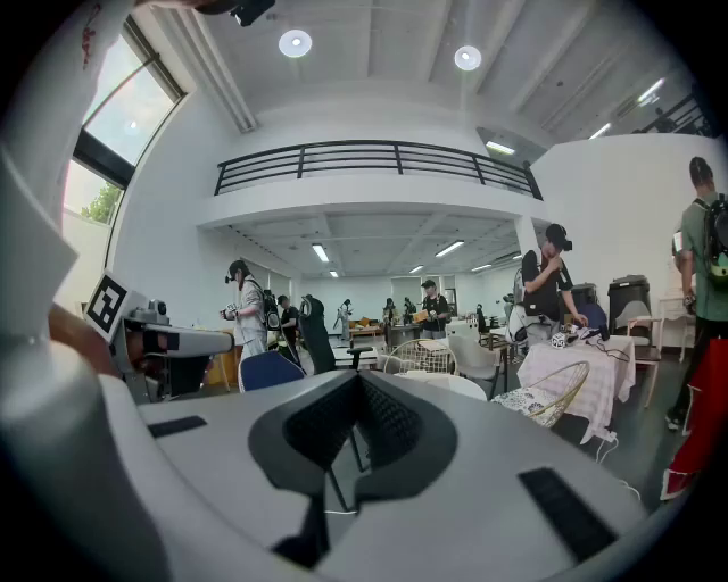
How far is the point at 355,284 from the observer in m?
5.710

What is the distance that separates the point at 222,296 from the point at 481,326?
626.2cm

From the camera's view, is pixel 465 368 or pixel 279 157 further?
pixel 279 157

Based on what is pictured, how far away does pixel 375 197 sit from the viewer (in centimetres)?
208.0

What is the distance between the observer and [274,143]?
2306 millimetres

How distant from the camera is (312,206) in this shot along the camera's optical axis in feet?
6.817

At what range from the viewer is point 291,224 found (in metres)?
3.010

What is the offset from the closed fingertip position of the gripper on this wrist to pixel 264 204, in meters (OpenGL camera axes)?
(-1.337, 1.204, -1.931)

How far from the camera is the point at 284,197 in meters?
2.050

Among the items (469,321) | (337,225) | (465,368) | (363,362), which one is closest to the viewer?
(465,368)

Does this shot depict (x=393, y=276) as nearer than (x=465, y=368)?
No

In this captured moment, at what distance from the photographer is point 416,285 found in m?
5.790

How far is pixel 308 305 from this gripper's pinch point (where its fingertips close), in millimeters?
1148

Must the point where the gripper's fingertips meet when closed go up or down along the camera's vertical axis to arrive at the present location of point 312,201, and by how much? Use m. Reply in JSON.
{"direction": "up", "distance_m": 1.173}

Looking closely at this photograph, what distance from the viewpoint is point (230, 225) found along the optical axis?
2747mm

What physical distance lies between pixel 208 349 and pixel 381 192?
2.385m

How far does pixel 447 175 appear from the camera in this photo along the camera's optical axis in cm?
240.5

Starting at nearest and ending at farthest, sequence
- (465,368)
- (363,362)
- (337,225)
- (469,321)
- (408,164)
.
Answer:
1. (465,368)
2. (363,362)
3. (408,164)
4. (337,225)
5. (469,321)

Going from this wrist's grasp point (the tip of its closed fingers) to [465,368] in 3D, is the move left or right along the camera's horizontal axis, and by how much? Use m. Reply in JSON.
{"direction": "right", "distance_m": 0.854}

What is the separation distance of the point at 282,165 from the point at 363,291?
166.24 inches

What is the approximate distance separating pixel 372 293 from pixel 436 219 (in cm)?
335.3

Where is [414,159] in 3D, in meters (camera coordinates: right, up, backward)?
(0.854, 2.108, -2.380)

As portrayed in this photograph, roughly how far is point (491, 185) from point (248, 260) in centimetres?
530.0

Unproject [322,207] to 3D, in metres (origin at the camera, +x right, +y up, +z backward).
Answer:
(-0.531, 1.068, -2.128)

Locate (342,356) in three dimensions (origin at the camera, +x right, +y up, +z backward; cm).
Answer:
(-23.9, -83.4, -200.2)

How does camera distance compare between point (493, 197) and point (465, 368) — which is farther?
point (493, 197)

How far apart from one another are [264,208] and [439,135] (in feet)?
11.373
